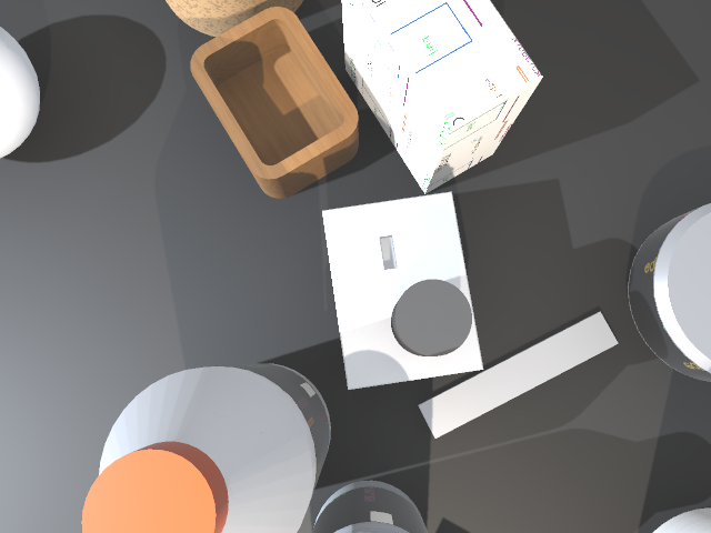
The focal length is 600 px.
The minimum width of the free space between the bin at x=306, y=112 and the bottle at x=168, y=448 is 8 centimetres.
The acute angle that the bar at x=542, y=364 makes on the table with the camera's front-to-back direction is 67 deg.
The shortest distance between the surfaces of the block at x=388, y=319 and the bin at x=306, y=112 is 3 centimetres.
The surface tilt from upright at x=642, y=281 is 0 deg.
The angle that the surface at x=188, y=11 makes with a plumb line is 4 deg.
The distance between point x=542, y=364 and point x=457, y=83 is 15 centimetres.
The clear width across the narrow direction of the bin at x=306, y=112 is 4 centimetres.
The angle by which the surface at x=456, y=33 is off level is 0 deg.
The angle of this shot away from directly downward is 9 deg.
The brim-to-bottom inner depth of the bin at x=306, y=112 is 3 centimetres.
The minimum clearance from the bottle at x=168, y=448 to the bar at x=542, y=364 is 4 centimetres.
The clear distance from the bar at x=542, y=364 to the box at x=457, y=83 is 9 centimetres.
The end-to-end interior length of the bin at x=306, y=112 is 6 centimetres.
